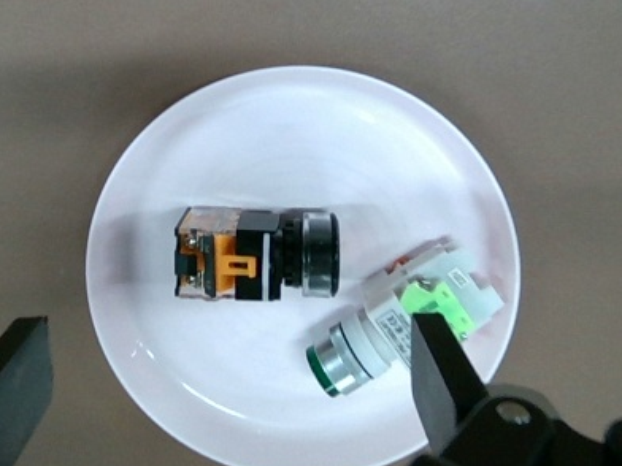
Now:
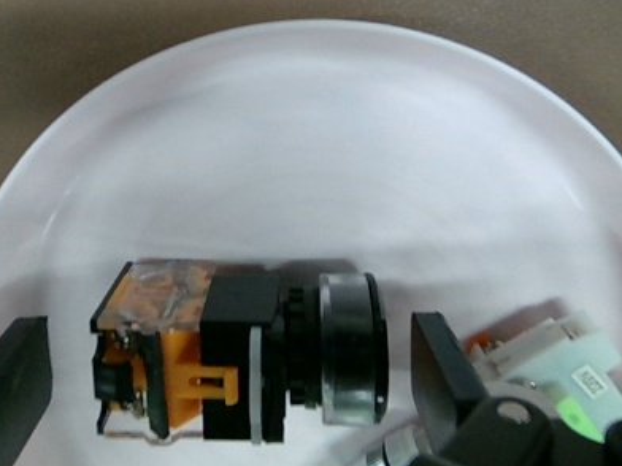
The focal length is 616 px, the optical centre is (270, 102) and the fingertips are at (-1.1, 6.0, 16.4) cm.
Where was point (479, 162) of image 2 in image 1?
[400, 151]
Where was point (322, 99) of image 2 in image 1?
[306, 112]
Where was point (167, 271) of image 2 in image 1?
[212, 212]
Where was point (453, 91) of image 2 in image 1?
[383, 109]
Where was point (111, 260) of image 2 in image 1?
[178, 206]
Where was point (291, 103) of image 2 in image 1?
[287, 114]
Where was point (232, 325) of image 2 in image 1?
[254, 232]
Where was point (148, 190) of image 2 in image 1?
[200, 165]
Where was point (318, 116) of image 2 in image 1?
[303, 122]
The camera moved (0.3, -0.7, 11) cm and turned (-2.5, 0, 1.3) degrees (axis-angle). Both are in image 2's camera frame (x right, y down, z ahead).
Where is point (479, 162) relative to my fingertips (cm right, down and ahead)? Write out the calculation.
In image 1: (400, 151)
Lens distortion: small
Without the rotation = (400, 151) rotated by (2.5, 0, -1.3) degrees = (400, 121)
Parallax in x = 400 - 479 = -79 px
Pixels from centre = 400 - 270 = 130 px
Depth = (focal length * move right - pixels from centre * move ahead) / parallax = (616 * 0.3 - 130 * 11) / (-79) = (184.8 - 1430) / (-79) = -1245.2 / (-79) = 15.8 cm
Right of the camera = (x - centre x) * depth / focal length = (479 - 270) * 15.8 / 616 = 5.4 cm
Down from the camera = (y - centre y) * depth / focal length = (162 - 102) * 15.8 / 616 = 1.5 cm
Offset = (right, down, depth) - fingertips = (5.4, 1.5, 15.8) - (-1.1, 6.0, 16.4) = (6.5, -4.5, -0.6) cm
Would closing now pinch that exact spot? no
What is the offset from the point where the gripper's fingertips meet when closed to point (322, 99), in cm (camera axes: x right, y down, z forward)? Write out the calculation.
In image 1: (306, 112)
Lens distortion: small, but there's too little parallax to triangulate reliably
Estimated depth ~ 15.2 cm
Right of the camera = (x - centre x) * depth / focal length = (322 - 270) * 15.2 / 616 = 1.3 cm
Down from the camera = (y - centre y) * depth / focal length = (99 - 102) * 15.2 / 616 = -0.1 cm
Offset = (right, down, depth) - fingertips = (1.3, -0.1, 15.2) - (-1.1, 6.0, 16.4) = (2.4, -6.1, -1.2) cm
Would closing now pinch that exact spot? no
